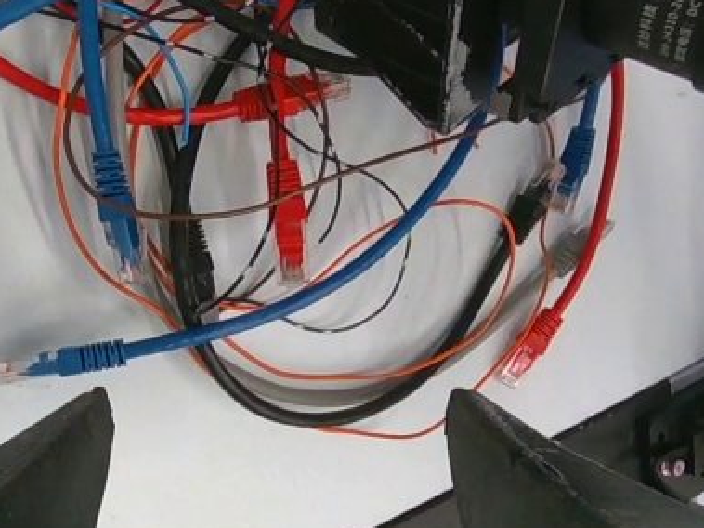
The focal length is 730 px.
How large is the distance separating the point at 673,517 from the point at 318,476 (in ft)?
0.816

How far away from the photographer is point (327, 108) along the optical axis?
30.3 centimetres

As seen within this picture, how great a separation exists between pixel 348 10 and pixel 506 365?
19.5cm

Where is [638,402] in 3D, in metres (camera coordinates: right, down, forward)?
(0.168, 0.082, 0.438)

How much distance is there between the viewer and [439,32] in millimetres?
228

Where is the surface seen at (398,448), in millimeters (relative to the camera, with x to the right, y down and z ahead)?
(22, 88, 342)

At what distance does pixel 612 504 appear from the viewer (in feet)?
0.285

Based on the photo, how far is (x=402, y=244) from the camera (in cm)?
33.1

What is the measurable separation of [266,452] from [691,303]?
0.295m

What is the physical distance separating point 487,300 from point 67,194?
0.678 feet

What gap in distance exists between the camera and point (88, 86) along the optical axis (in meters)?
0.222

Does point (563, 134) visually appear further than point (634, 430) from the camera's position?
No

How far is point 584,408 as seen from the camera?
0.414m

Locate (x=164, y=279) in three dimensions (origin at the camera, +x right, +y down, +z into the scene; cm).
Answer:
(-7.0, 0.6, 26.7)

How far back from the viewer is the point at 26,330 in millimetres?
242

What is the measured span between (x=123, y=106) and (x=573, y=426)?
11.77 inches

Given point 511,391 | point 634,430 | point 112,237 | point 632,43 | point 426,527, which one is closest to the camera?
point 632,43

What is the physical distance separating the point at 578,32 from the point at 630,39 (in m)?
0.014

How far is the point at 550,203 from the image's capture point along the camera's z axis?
37.3 centimetres

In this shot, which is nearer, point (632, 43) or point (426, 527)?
point (632, 43)

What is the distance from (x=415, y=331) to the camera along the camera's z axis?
13.38 inches

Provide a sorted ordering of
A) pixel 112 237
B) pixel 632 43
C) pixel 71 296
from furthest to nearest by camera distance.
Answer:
pixel 71 296 > pixel 112 237 > pixel 632 43

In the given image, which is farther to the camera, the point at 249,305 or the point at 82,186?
the point at 249,305
